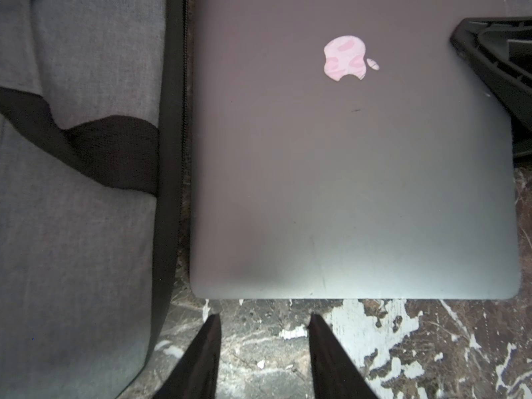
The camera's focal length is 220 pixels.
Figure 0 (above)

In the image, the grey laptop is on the right.
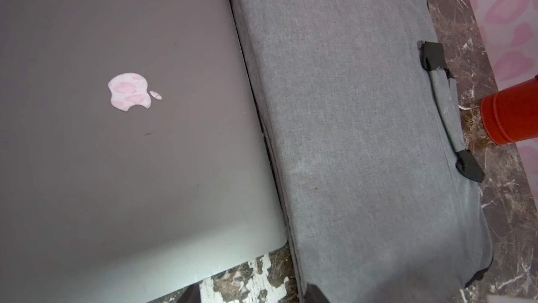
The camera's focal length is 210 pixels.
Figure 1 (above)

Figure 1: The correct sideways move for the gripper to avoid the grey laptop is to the right.
